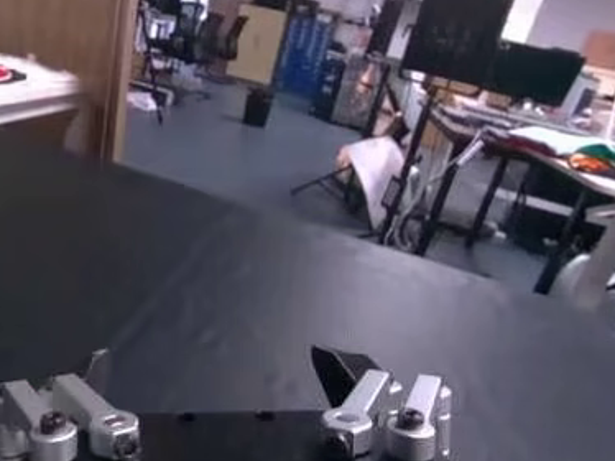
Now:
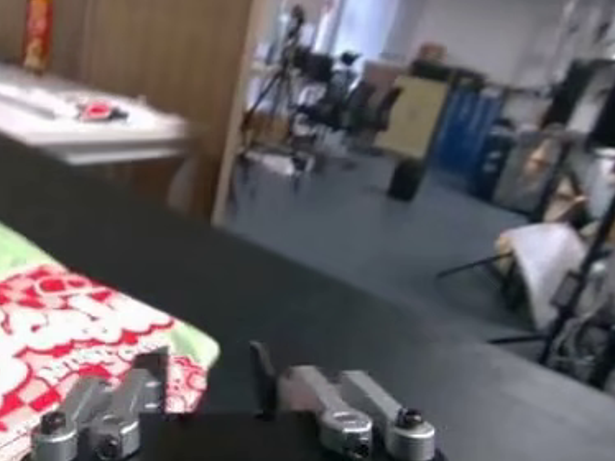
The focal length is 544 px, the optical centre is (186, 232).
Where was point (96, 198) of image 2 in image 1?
[47, 159]
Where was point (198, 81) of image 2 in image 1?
[73, 33]
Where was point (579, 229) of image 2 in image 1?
[399, 140]
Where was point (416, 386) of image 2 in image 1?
[303, 261]
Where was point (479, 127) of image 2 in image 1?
[315, 52]
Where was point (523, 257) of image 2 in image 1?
[359, 168]
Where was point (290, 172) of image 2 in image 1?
[152, 107]
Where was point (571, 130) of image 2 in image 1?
[388, 57]
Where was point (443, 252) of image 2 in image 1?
[294, 171]
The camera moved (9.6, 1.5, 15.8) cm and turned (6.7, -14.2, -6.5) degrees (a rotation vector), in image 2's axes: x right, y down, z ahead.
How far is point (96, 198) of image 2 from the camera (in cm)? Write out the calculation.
Match in image 1: (47, 159)
Lens distortion: small
Without the rotation = (47, 159) rotated by (-6.7, 14.2, 6.5) degrees = (190, 217)
Shift in x = 190 − 96 = 94 px
Pixels from centre = 190 − 186 = 4 px
Depth = (focal length × move right − pixels from centre × move ahead) ÷ shift = (544 × 9.6 − 4 × 15.8) ÷ 94 = (5222.4 − 63.2) ÷ 94 = 5159.2 ÷ 94 = 54.9 cm
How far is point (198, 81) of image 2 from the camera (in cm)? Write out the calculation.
Match in image 1: (73, 33)
Lens distortion: small
Without the rotation = (73, 33) rotated by (-6.7, 14.2, 6.5) degrees = (229, 102)
Shift in x = 229 − 198 = 31 px
Pixels from centre = 229 − 186 = 43 px
Depth = (focal length × move right − pixels from centre × move ahead) ÷ shift = (544 × 9.6 − 43 × 15.8) ÷ 31 = (5222.4 − 679.4) ÷ 31 = 4543 ÷ 31 = 146.5 cm
